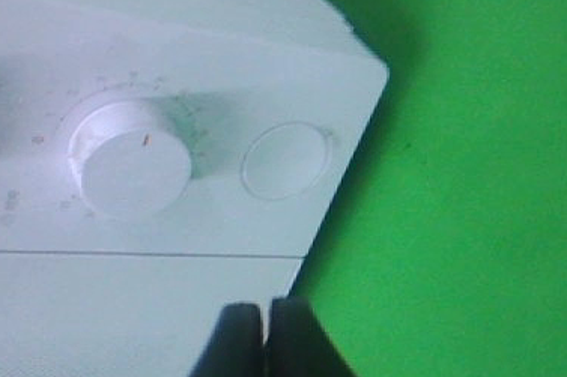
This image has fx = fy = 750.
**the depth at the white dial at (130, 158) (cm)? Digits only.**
23.0

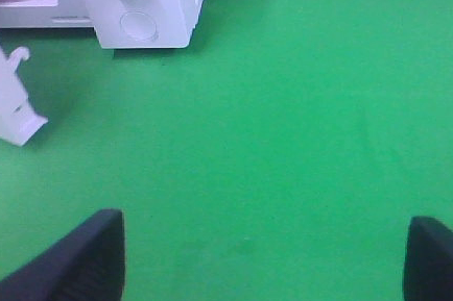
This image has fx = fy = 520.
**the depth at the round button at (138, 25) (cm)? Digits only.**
50.6

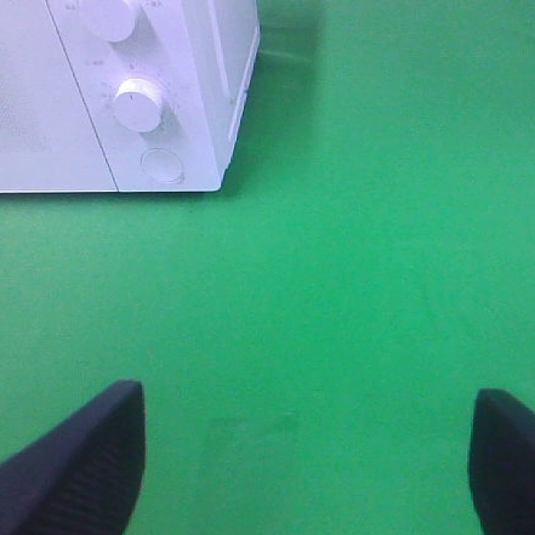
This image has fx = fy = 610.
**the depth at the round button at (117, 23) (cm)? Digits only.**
40.5

